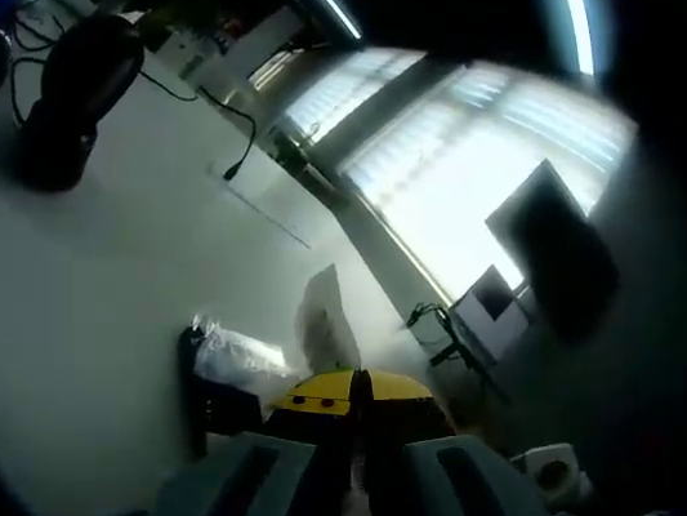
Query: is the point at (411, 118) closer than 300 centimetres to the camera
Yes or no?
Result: yes
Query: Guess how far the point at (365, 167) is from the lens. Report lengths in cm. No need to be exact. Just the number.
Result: 236
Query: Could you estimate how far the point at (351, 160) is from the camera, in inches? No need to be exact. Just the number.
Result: 98
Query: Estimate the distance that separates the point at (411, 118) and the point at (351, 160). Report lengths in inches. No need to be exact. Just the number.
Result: 29
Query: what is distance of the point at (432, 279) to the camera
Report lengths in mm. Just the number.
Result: 1592
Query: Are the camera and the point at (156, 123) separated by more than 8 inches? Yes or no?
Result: yes
